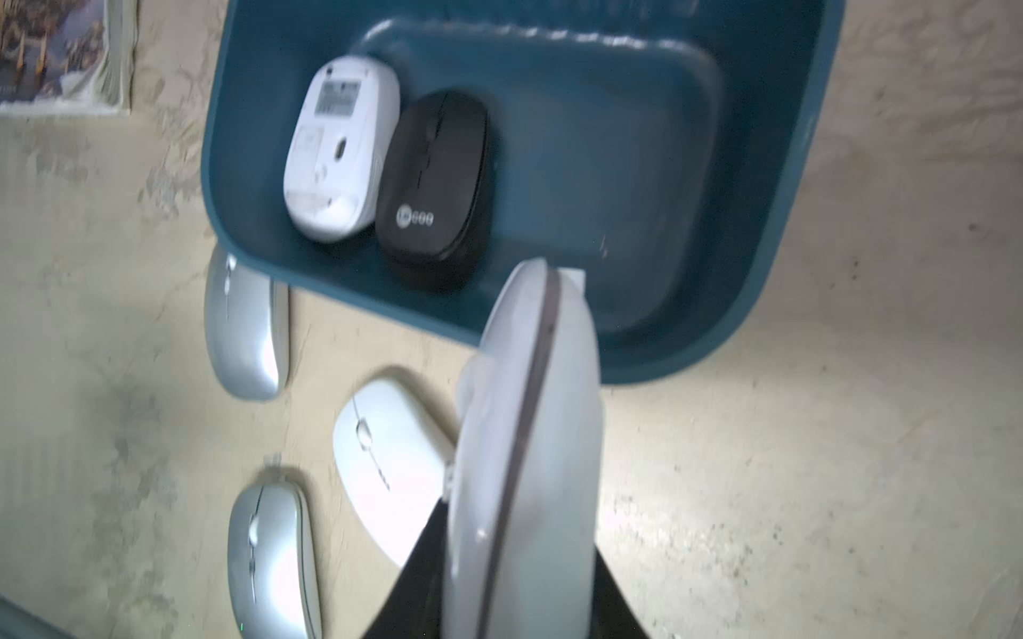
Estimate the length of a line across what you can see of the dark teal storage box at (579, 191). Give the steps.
Real size ≈ 24.4 cm
Edges: (204, 191), (795, 191)
Size in the image = 795 − 204 = 591 px
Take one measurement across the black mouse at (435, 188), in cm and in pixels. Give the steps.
Real size ≈ 5.8 cm
Edges: (380, 183), (491, 195)
Size in the image = √((491 − 380)² + (195 − 183)²) = 112 px
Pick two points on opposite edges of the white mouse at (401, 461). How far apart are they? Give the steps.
Real size ≈ 6.0 cm
Edges: (350, 501), (441, 431)
Size in the image = √((441 − 350)² + (501 − 431)²) = 115 px
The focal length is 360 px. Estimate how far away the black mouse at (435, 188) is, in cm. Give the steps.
Distance = focal length × real size ÷ size in the image = 360 × 5.8 ÷ 112 = 18.6 cm
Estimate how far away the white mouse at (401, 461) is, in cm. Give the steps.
Distance = focal length × real size ÷ size in the image = 360 × 6.0 ÷ 115 = 18.8 cm
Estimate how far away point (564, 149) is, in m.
0.191
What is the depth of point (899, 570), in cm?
15.3
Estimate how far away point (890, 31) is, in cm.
15.5
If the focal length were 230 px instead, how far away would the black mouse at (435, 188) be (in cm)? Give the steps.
Distance = focal length × real size ÷ size in the image = 230 × 5.8 ÷ 112 = 11.9 cm
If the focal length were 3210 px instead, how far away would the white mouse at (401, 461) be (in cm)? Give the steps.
Distance = focal length × real size ÷ size in the image = 3210 × 6.0 ÷ 115 = 167.5 cm
